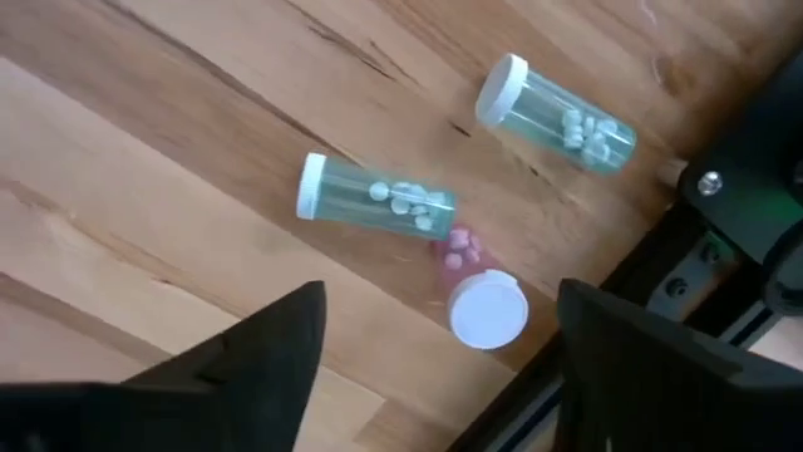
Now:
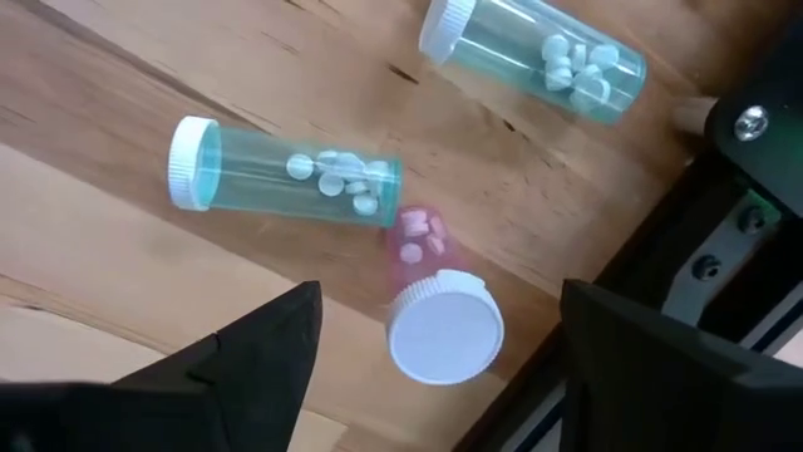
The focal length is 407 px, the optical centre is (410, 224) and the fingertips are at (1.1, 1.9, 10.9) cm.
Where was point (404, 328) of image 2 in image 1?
[463, 306]
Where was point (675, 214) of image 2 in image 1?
[656, 245]
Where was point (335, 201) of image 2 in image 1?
[402, 218]
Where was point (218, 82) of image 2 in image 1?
[328, 126]
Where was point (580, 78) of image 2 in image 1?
[588, 142]
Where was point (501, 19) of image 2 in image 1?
[535, 99]
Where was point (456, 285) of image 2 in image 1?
[498, 280]
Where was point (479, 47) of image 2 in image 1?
[521, 117]
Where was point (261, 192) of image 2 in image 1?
[349, 208]
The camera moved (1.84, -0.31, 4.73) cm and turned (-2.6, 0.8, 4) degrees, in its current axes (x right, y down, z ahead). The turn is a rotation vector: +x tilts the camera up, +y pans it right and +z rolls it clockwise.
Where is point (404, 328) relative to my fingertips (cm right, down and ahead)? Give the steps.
Same point in image 1: (463, 306)
Lens distortion: small
With the camera's turn undone = (463, 306) rotated by (2.6, -0.8, -4) degrees = (462, 283)
Shift in x = 462 - 404 = 58 px
Pixels from centre = 462 - 410 = 52 px
Depth = (focal length * move right - pixels from centre * move ahead) / shift = (407 * 1.84 - 52 * 4.73) / 58 = (748.88 - 245.96) / 58 = 502.92 / 58 = 8.7 cm
Right of the camera = (x - centre x) * depth / focal length = (404 - 410) * 8.7 / 407 = -0.1 cm
Down from the camera = (y - centre y) * depth / focal length = (328 - 224) * 8.7 / 407 = 2.2 cm
Offset = (right, down, depth) - fingertips = (-0.1, 2.2, 8.7) - (1.1, 1.9, 10.9) = (-1.2, 0.3, -2.2) cm
Between the fingers? yes
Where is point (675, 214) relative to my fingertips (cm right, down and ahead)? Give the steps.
Same point in image 1: (656, 245)
Lens distortion: small
With the camera's turn undone = (656, 245) rotated by (2.6, -0.8, -4) degrees = (648, 210)
Shift in x = 648 - 675 = -27 px
Pixels from centre = 648 - 410 = 238 px
Depth = (focal length * move right - pixels from centre * move ahead) / shift = (407 * 1.84 - 238 * 4.73) / (-27) = (748.88 - 1125.74) / (-27) = -376.86 / (-27) = 14.0 cm
Right of the camera = (x - centre x) * depth / focal length = (675 - 410) * 14.0 / 407 = 9.1 cm
Down from the camera = (y - centre y) * depth / focal length = (214 - 224) * 14.0 / 407 = -0.3 cm
Offset = (right, down, depth) - fingertips = (9.1, -0.3, 14.0) - (1.1, 1.9, 10.9) = (8.0, -2.2, 3.1) cm
Between the fingers? no
